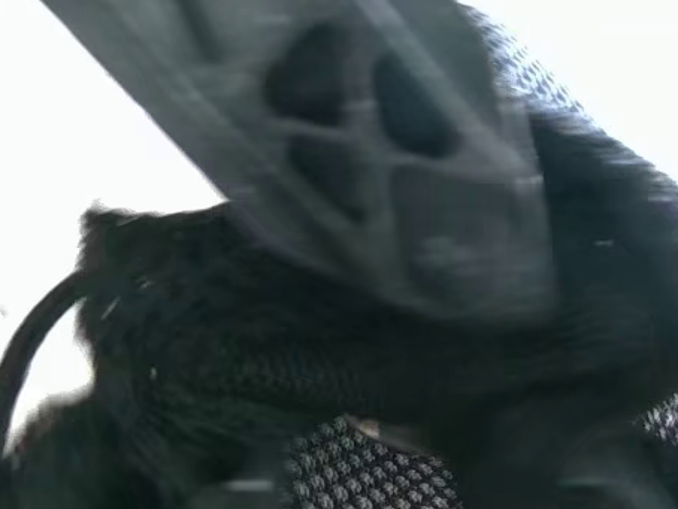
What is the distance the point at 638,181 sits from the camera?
0.228 ft

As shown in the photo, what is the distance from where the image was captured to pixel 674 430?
0.238ft

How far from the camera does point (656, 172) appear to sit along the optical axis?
0.069 meters

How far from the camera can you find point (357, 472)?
0.085 m

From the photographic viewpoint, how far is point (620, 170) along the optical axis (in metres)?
0.070

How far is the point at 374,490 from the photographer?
84mm

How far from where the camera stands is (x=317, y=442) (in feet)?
0.275

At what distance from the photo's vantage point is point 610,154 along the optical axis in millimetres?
70
